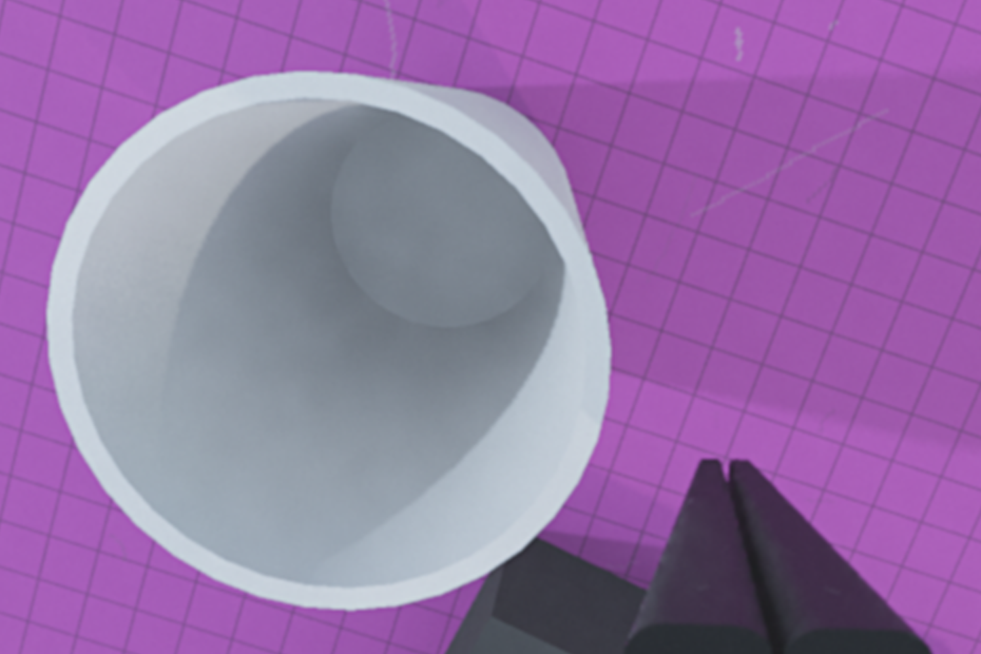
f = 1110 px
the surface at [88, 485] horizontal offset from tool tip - 13 cm left
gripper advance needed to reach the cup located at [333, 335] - 5 cm
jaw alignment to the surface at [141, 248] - 8 cm left, 3 cm up
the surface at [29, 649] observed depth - 24 cm
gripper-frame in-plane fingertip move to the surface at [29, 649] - 14 cm left, 8 cm down
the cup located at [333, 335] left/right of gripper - left
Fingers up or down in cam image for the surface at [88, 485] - down
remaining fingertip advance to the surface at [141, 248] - 1 cm
